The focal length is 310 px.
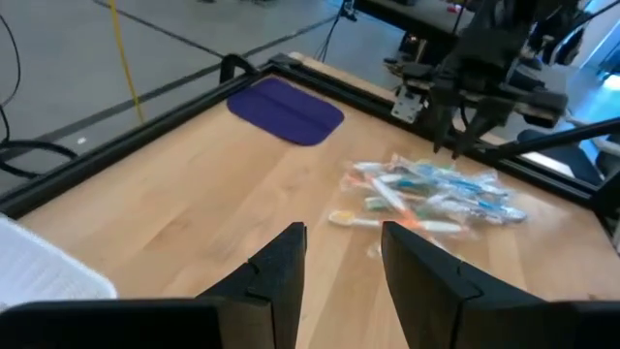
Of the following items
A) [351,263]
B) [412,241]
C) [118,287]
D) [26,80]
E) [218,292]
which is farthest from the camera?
[26,80]

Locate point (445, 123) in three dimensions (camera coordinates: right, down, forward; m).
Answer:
(0.161, -0.065, 0.379)

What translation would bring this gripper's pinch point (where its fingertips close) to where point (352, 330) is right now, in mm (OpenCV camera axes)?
(28, 128, 193)

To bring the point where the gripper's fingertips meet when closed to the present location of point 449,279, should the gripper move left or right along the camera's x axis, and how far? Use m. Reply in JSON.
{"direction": "right", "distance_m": 0.019}

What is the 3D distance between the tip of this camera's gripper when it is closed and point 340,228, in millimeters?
296

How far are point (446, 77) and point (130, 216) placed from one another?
0.391 metres

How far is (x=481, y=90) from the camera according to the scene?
354 millimetres

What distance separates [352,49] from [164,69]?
212.2 centimetres

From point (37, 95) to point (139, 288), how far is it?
6.800 feet

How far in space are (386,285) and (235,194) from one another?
21.1 centimetres

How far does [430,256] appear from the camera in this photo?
0.077 metres

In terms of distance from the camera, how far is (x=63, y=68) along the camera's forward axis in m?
1.998

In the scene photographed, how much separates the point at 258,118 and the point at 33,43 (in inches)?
99.80

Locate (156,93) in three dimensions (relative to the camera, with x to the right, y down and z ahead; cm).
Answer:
(-103.9, -55.9, 207.6)

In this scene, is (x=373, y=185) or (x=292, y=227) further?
(x=373, y=185)

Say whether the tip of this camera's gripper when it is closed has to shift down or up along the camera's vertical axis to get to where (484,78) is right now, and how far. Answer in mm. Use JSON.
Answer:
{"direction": "up", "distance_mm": 131}

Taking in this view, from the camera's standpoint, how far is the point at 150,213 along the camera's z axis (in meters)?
0.343

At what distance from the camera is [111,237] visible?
0.309 meters

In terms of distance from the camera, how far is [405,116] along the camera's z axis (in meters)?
0.658

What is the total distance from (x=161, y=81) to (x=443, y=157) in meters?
2.160

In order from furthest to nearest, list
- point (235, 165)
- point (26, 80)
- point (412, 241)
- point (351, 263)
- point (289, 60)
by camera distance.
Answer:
1. point (26, 80)
2. point (289, 60)
3. point (235, 165)
4. point (351, 263)
5. point (412, 241)

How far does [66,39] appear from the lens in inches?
89.83

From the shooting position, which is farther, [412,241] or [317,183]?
[317,183]

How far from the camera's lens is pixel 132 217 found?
0.333 meters

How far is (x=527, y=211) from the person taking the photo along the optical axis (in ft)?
1.781

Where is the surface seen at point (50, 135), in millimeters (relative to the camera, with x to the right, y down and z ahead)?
(-1296, -210, 1536)

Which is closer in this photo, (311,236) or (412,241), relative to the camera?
(412,241)
